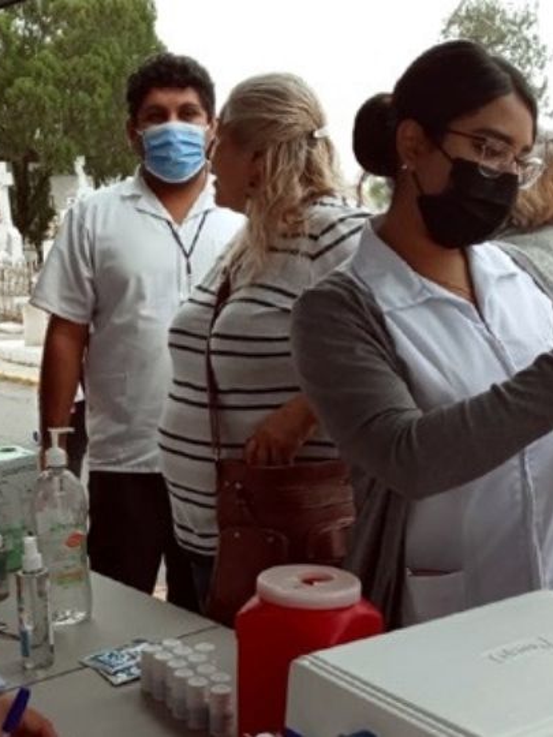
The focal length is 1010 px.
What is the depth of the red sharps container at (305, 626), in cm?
109.4
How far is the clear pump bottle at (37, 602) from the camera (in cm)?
156.0
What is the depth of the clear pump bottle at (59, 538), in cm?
175.9
